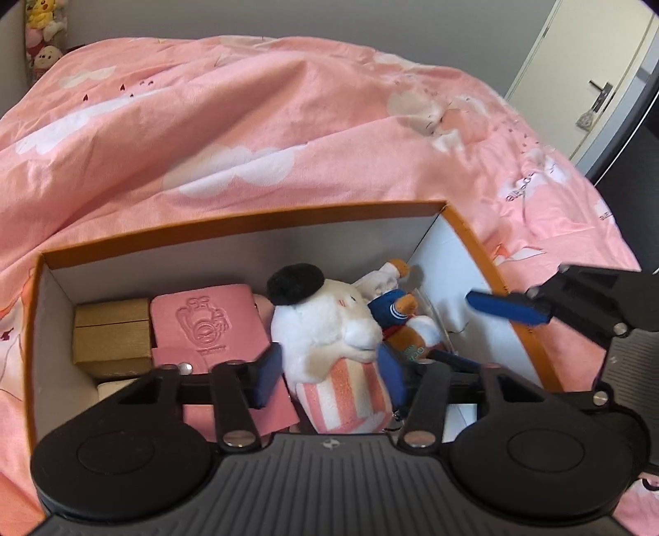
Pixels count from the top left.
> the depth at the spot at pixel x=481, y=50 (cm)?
I'd estimate 153.0 centimeters.
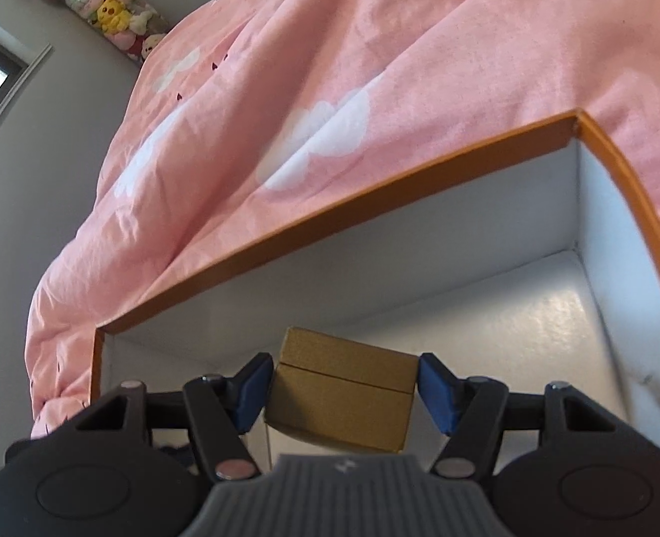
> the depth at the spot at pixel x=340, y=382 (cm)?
I'd estimate 11.9 centimeters.
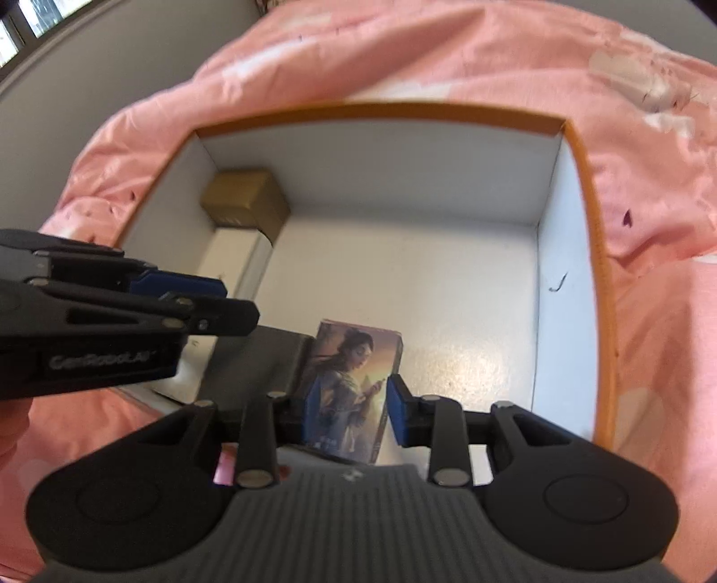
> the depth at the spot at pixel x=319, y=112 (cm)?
I'd estimate 21.1 centimeters.
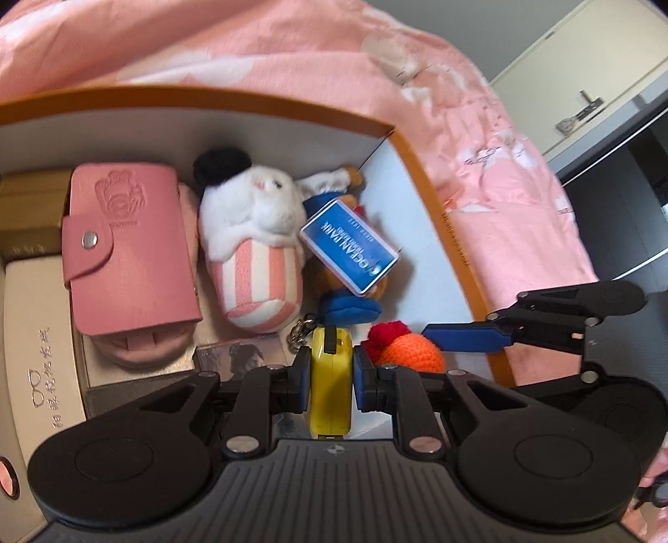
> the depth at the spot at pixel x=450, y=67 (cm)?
I'd estimate 84.6 centimeters.
